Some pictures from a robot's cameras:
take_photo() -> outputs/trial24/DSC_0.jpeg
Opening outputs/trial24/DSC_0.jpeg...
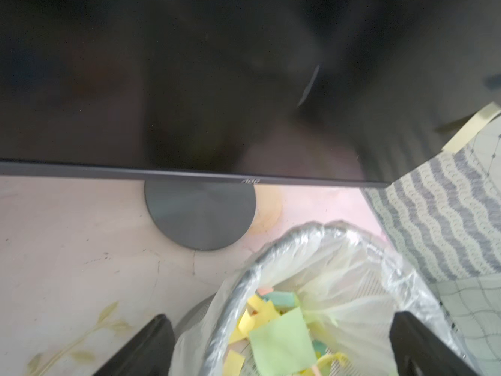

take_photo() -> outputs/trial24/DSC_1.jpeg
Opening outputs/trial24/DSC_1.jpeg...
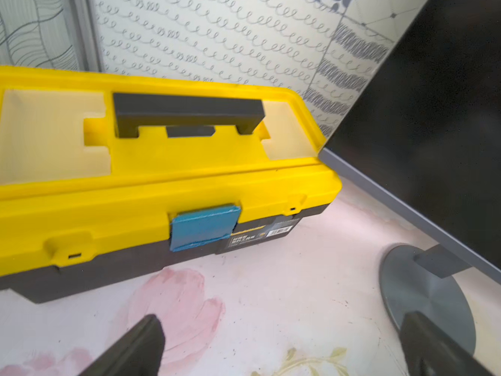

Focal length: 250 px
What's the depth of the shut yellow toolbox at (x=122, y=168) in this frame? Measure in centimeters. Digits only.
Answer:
22.3
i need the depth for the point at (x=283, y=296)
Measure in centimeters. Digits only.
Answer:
37.8
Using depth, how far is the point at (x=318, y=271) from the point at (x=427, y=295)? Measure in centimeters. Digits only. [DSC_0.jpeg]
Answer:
10.7
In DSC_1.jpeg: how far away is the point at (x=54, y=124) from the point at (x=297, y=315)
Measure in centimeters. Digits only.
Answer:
34.8
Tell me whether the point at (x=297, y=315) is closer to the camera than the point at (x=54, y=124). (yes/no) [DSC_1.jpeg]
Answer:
No
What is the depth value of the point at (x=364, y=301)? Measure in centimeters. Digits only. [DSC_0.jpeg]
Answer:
24.9
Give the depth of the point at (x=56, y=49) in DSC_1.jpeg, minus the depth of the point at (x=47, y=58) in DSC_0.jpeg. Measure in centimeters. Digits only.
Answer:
30.2
